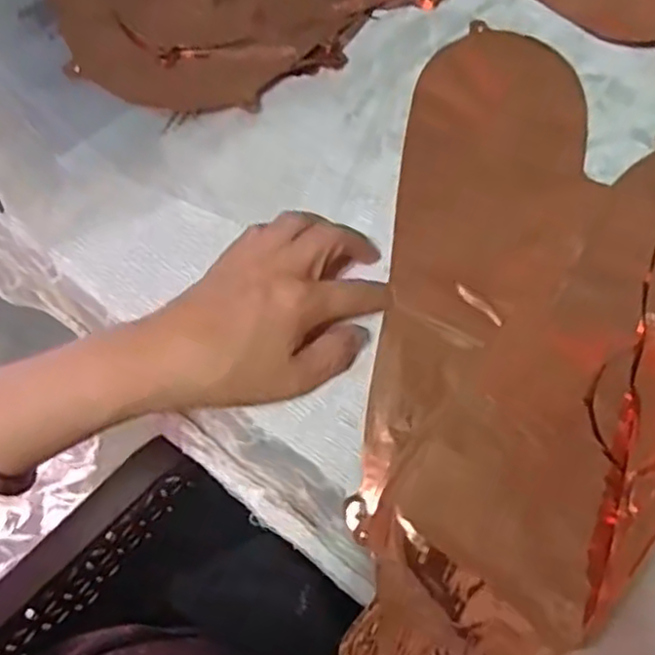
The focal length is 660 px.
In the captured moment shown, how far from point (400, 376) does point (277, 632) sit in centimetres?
20.4

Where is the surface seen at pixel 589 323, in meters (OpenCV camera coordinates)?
(0.152, -0.001, 0.383)

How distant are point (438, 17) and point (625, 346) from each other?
10.72 inches

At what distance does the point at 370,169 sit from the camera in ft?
1.416

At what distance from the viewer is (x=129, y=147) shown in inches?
17.08

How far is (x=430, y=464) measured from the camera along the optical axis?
34.1cm

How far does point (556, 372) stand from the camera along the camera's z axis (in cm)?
36.9

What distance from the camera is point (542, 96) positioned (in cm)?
46.4

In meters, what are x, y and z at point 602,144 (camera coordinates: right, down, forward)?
(0.183, -0.119, 0.448)

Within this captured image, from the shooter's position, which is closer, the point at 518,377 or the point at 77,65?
the point at 518,377

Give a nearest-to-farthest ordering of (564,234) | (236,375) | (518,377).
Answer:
(236,375) → (518,377) → (564,234)

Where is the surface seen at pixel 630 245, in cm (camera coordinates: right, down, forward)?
(18.8, -5.0, 41.3)

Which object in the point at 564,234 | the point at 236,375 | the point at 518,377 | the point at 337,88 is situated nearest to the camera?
the point at 236,375

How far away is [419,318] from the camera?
371 mm

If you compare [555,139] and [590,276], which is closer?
[590,276]

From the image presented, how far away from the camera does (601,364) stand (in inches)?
14.63

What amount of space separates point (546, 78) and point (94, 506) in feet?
1.412

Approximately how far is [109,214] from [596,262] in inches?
11.75

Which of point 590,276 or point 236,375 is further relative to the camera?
point 590,276

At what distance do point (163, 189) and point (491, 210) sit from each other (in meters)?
0.204

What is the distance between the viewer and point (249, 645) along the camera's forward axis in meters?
0.422

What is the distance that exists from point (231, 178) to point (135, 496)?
229mm

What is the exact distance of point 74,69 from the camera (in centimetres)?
45.1
